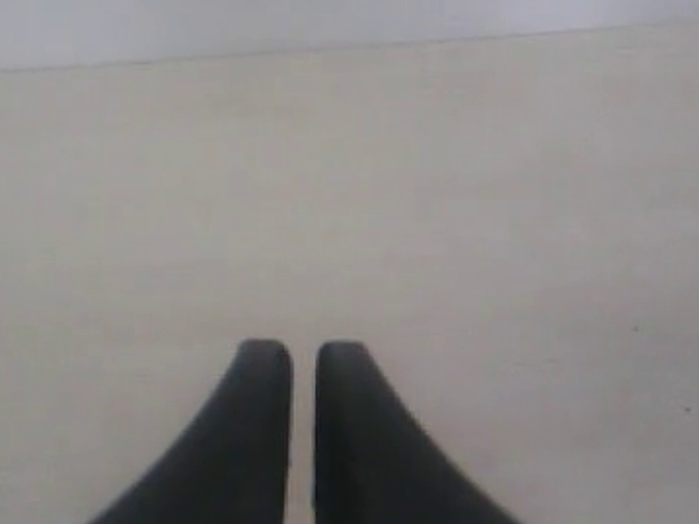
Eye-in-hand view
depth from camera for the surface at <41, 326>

Looks like 17.1 inches.

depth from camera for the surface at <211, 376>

Looks like 15.8 inches.

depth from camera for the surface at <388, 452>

Looks like 3.5 inches.

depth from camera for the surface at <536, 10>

Looks like 26.2 inches.

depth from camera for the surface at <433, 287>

Looks like 17.6 inches.

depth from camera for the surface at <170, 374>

Looks like 15.9 inches.

